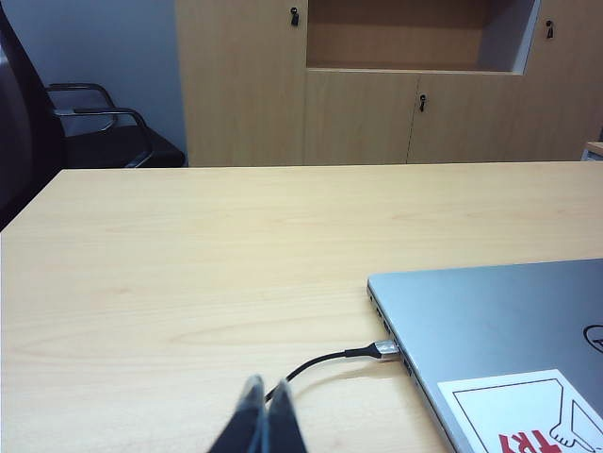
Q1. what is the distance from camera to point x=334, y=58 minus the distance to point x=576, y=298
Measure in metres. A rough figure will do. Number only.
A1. 1.9

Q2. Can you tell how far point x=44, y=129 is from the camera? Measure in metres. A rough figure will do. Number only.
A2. 1.6

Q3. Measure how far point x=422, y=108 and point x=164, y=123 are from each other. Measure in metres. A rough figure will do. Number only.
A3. 1.3

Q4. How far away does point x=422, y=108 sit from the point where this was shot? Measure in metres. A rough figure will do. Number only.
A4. 2.0

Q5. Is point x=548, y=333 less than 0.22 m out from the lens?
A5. no

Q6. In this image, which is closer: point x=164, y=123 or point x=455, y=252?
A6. point x=455, y=252

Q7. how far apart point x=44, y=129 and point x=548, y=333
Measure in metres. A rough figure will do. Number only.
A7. 1.8

